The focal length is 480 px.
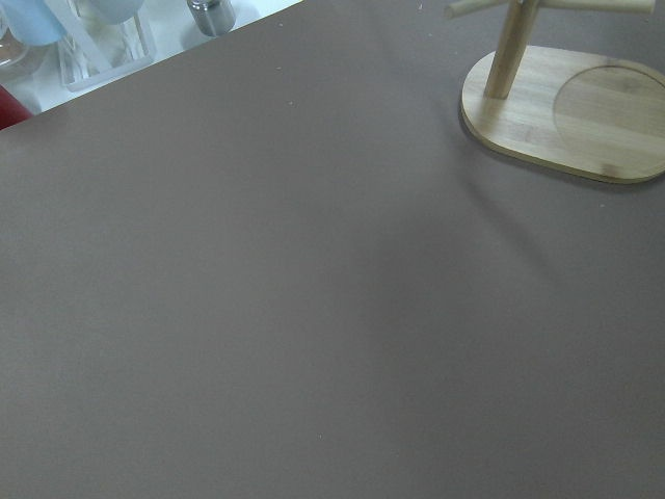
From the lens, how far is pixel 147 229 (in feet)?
1.61

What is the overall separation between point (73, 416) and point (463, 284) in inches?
14.65

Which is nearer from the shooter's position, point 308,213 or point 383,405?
point 383,405

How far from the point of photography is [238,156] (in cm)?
50.9

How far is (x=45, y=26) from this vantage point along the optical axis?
0.60 meters

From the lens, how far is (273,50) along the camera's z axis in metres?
0.55

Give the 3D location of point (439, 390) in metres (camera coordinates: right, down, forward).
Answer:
(0.090, 0.117, 0.409)

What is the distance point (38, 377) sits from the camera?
1.476 ft

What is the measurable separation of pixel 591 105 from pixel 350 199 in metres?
0.26

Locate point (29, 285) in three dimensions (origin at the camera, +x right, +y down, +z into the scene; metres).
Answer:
(-0.304, 0.033, 0.483)

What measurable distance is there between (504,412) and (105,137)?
1.609 feet

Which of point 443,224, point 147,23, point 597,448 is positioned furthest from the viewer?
point 147,23

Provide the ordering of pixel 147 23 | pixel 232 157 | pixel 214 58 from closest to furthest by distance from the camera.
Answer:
pixel 232 157, pixel 214 58, pixel 147 23

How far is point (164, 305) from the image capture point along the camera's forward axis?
1.513 feet

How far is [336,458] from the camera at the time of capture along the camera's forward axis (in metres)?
0.40

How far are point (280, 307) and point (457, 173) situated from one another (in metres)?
0.22

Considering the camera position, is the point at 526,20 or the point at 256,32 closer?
the point at 526,20

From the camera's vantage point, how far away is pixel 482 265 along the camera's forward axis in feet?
1.45

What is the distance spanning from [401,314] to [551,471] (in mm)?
170

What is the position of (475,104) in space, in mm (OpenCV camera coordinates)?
(144, -150, 489)

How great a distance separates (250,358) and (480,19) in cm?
43.7

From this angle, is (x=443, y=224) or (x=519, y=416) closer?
(x=519, y=416)

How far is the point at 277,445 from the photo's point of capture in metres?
0.41
